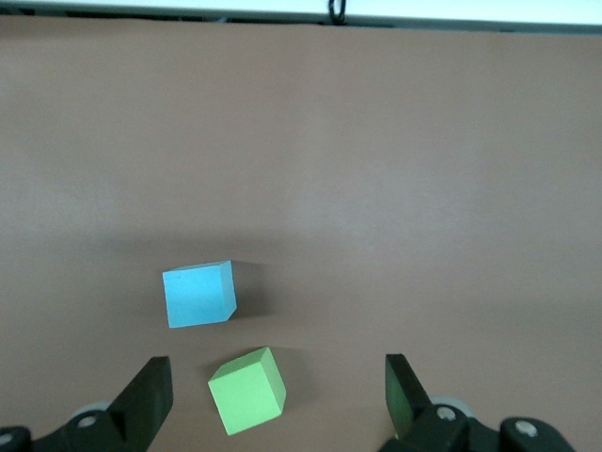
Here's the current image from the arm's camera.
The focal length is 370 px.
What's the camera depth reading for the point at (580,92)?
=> Looks like 423 millimetres.
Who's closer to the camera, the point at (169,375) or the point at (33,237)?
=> Looks like the point at (169,375).
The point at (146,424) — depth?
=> It's about 124 millimetres away.
